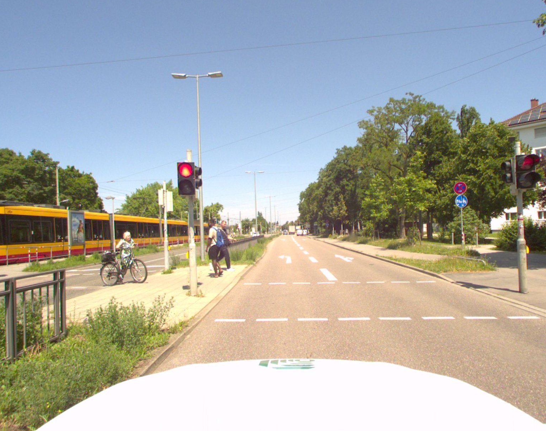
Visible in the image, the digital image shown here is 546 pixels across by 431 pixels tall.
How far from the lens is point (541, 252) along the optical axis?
51.2ft

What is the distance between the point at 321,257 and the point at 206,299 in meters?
12.2

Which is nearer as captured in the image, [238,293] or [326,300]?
[326,300]

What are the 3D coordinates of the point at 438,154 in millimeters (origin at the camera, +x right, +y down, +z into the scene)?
(17176, -6244, 35478)

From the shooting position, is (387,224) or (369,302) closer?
(369,302)

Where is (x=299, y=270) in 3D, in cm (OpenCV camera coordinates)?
(101, 205, 1291)

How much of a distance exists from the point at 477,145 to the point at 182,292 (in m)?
28.9

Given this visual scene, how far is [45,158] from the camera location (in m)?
57.9

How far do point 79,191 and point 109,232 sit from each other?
4360 centimetres

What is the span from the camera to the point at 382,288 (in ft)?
27.8

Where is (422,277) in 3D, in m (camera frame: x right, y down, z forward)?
(4.60, 1.88, 10.38)

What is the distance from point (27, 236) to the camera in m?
19.7

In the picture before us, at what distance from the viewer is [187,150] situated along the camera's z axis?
8127mm

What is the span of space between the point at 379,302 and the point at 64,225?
22658 mm

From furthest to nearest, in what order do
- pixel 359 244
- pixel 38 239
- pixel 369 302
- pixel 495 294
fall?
pixel 359 244, pixel 38 239, pixel 495 294, pixel 369 302

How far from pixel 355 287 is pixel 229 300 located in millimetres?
3337

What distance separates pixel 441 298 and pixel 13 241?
20909mm

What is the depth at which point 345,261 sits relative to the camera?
52.8ft

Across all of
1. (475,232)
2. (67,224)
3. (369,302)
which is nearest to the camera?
(369,302)

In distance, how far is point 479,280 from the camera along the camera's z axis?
9.26 meters

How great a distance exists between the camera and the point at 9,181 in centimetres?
5466

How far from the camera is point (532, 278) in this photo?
29.0 ft
